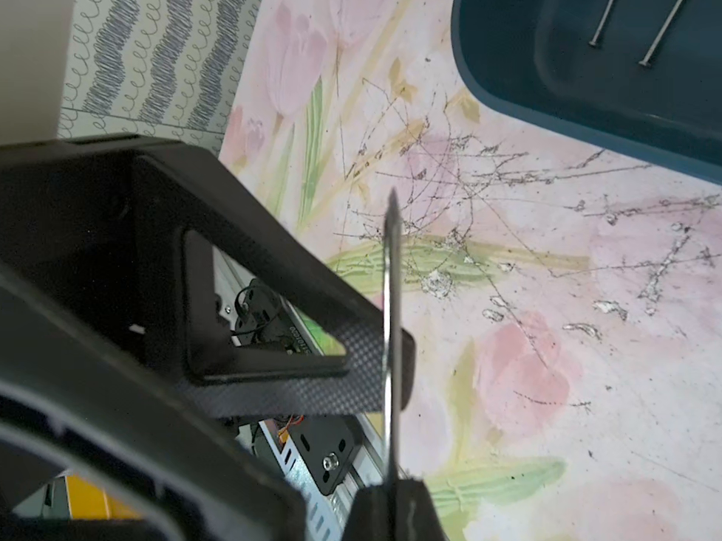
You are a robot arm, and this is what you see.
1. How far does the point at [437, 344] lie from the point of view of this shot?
Approximately 34.8 cm
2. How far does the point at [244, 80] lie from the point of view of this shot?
Approximately 54.4 cm
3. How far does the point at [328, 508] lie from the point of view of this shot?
Approximately 44.1 cm
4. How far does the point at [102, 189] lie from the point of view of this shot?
Approximately 11.6 cm
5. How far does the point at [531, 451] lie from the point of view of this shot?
Approximately 29.6 cm
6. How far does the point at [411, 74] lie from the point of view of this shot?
Approximately 35.6 cm
